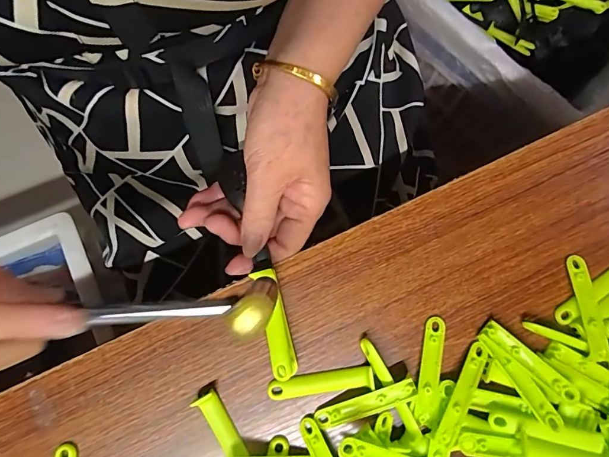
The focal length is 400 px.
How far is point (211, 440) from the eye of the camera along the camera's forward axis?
0.29m

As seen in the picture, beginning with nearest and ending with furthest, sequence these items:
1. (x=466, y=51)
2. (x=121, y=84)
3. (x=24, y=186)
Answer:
(x=121, y=84), (x=466, y=51), (x=24, y=186)

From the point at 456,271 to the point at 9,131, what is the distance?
4.196 feet

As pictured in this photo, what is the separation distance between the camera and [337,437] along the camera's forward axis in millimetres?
294

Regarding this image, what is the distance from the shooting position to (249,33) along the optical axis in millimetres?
304

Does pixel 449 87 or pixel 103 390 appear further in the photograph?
pixel 449 87

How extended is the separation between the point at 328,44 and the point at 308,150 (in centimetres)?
7.3

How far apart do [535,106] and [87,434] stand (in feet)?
2.01

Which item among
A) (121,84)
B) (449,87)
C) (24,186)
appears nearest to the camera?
(121,84)

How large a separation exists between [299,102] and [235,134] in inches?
4.60

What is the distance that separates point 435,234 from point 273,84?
0.518 ft

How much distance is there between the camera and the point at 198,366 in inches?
11.61

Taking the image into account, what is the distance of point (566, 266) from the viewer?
0.29 meters

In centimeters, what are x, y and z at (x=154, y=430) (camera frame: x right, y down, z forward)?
(-10.7, 14.5, 29.3)

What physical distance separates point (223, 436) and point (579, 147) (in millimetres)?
346

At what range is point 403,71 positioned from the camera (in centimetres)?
44.4

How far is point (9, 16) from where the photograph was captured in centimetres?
19.9

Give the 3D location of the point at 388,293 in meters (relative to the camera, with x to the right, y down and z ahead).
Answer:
(0.063, 0.049, 0.294)

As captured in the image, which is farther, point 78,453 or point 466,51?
point 466,51

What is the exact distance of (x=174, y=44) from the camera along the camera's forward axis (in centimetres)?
28.1

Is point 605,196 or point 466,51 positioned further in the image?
point 466,51

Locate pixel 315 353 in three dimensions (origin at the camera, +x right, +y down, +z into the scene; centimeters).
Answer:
(0.9, 9.2, 29.4)

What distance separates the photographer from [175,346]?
0.976 ft
